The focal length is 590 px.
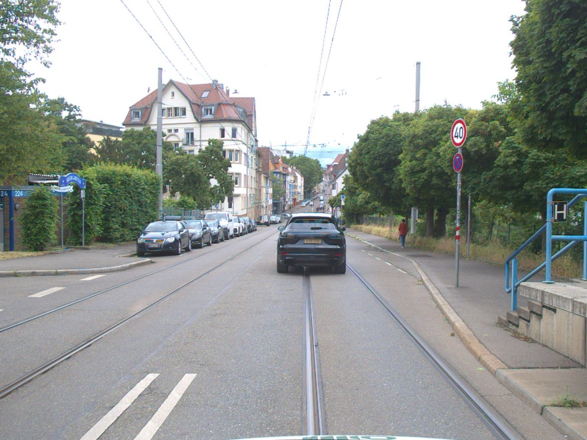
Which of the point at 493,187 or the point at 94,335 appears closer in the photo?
the point at 94,335

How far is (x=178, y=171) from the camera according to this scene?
60.4 meters

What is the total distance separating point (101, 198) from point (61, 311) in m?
17.5

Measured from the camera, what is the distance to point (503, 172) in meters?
16.7

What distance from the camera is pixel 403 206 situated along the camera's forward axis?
35.8 m

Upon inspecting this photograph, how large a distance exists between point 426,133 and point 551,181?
30.1 feet

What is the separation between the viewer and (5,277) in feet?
47.3

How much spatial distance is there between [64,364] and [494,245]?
750 inches

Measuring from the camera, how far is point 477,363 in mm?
6627

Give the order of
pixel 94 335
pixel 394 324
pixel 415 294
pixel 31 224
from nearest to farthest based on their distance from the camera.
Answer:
pixel 94 335 → pixel 394 324 → pixel 415 294 → pixel 31 224

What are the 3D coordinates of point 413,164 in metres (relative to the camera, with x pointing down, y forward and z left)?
(-2.18, 24.06, -4.91)

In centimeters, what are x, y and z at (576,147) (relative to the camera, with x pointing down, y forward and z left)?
(-127, 1056, -515)

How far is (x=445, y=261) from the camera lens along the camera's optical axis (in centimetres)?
2184

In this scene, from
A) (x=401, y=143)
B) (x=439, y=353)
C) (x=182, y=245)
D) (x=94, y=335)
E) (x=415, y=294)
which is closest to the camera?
(x=439, y=353)

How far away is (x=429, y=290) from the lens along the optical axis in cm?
1335

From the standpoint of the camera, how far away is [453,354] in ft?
22.9

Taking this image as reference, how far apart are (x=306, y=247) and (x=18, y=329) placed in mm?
8395

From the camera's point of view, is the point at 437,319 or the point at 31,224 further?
the point at 31,224

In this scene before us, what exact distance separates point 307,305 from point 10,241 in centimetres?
1874

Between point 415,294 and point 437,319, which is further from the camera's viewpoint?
point 415,294

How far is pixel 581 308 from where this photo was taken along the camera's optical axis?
186 inches

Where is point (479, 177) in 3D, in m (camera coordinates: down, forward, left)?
(-1.26, 18.13, -5.77)

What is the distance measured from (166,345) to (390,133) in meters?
23.7
